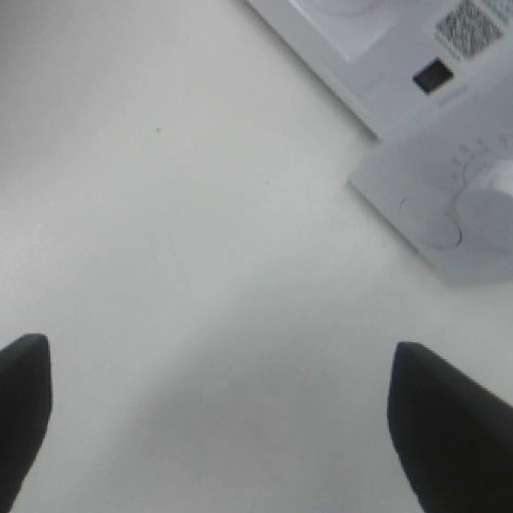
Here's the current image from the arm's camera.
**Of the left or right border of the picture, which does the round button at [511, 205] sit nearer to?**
right

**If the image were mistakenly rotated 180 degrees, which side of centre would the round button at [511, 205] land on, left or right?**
left

